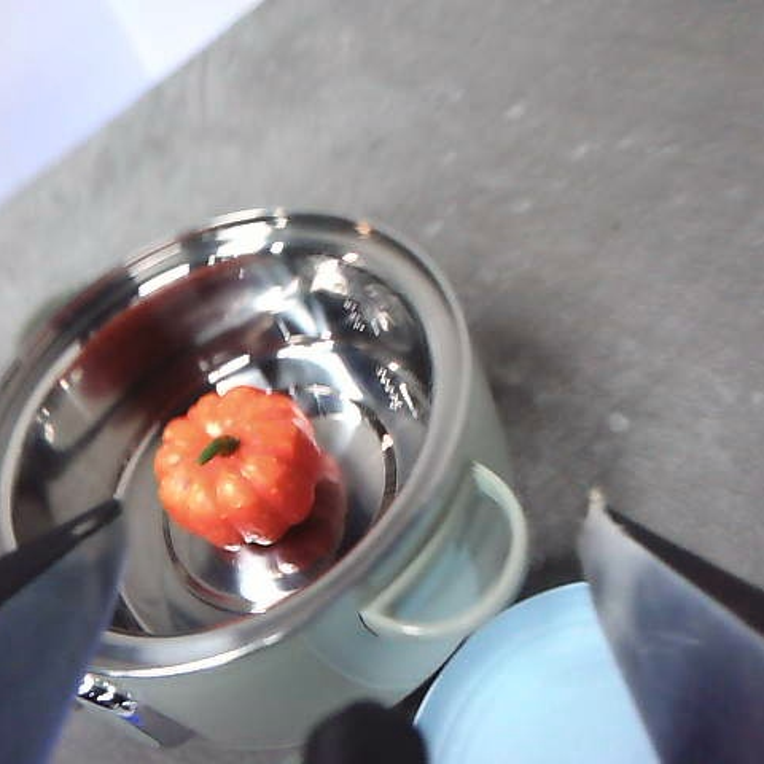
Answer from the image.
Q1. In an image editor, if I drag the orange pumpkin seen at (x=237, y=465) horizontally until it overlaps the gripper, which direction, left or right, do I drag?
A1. right

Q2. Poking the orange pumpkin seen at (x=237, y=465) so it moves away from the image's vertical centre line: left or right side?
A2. right

